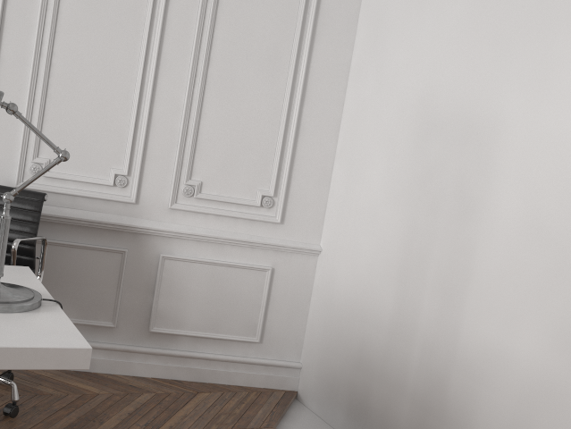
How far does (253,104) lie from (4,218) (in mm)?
1967

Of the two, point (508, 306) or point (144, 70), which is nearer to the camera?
point (508, 306)

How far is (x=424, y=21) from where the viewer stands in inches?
142

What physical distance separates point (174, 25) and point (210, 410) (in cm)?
189

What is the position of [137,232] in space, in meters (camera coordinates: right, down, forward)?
(-0.75, 0.09, 4.00)

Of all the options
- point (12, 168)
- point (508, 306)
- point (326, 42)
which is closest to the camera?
point (508, 306)

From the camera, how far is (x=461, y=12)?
3.39 metres

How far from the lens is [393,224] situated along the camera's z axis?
368cm

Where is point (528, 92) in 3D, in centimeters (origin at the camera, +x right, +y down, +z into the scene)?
(92, -46, 302)

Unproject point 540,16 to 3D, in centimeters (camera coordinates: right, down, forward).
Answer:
(96, -75, 300)

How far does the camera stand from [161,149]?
13.0 feet

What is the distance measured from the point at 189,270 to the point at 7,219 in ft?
6.06

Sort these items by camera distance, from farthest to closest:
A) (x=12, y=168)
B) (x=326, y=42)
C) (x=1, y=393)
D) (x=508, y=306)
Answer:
(x=326, y=42) → (x=12, y=168) → (x=1, y=393) → (x=508, y=306)

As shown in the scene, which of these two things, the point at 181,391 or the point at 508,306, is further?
the point at 181,391

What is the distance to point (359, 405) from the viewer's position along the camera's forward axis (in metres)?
3.79

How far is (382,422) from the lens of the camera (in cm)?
363

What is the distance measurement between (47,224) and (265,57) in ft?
4.53

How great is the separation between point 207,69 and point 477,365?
193 cm

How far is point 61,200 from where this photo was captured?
389cm

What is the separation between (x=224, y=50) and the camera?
13.0ft

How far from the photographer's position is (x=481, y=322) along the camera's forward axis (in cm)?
313

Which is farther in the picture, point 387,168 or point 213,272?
point 213,272

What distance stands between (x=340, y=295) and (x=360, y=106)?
96 cm
